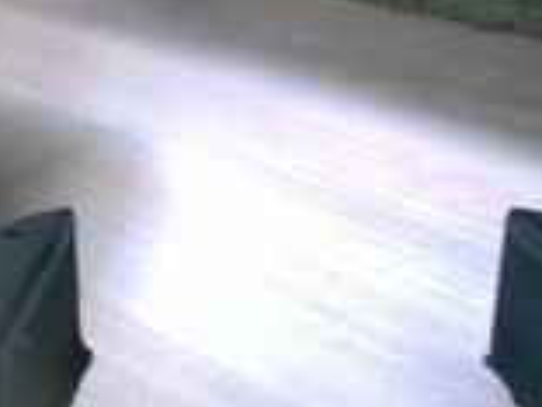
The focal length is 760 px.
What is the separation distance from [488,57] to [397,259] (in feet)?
0.159

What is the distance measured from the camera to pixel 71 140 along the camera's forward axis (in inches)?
7.65

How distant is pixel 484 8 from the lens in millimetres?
161

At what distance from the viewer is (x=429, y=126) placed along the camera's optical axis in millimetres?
162

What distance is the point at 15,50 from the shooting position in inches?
8.53

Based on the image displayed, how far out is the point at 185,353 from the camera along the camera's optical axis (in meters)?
0.158

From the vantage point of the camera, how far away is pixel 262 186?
17.0cm

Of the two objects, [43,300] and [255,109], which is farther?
[255,109]

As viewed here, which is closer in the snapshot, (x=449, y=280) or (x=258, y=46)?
(x=449, y=280)

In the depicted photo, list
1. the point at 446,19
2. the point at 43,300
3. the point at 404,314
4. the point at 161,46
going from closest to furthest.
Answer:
1. the point at 43,300
2. the point at 404,314
3. the point at 446,19
4. the point at 161,46

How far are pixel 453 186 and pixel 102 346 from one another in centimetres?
8.3

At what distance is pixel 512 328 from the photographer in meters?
0.100

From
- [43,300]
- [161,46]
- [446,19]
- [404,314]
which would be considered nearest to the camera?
[43,300]

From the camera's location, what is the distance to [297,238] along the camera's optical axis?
6.35 inches

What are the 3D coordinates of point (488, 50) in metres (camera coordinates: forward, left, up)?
(0.165, -0.046, 0.033)

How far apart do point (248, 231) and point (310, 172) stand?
0.019 meters

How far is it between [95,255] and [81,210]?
14 mm

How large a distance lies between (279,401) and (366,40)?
8.4cm

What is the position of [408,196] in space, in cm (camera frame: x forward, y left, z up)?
(15.7, -2.8, 0.1)

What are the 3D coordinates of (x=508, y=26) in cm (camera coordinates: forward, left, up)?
(16.2, -5.0, 3.7)

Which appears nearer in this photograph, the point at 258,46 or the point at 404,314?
the point at 404,314

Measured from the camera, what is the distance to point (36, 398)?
7.8 centimetres
